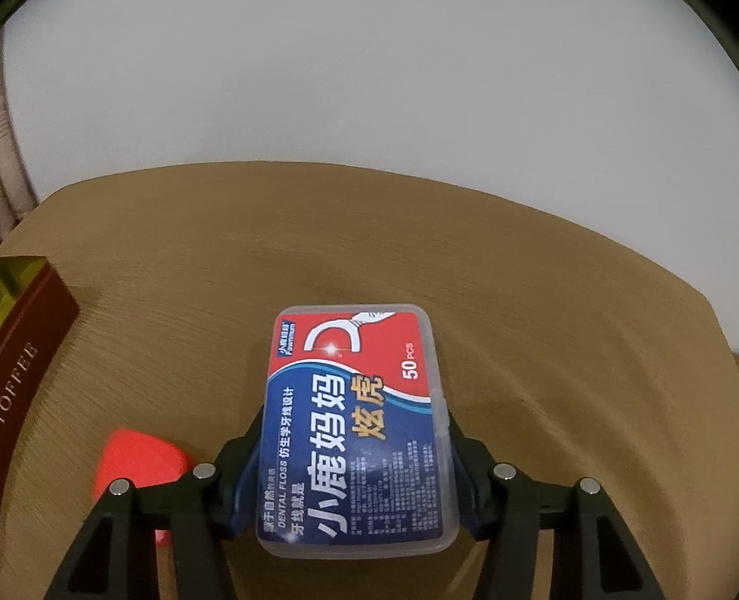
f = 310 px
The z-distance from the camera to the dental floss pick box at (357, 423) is 8.7 cm.
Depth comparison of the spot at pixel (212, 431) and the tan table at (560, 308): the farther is the tan table at (560, 308).
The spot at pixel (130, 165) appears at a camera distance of 28.8 cm.
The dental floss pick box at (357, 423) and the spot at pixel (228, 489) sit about 4.3 cm from each other.
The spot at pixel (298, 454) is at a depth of 7.9 cm.
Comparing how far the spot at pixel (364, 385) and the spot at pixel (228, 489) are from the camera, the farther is the spot at pixel (364, 385).
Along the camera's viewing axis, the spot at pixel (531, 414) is 12.6 cm out.
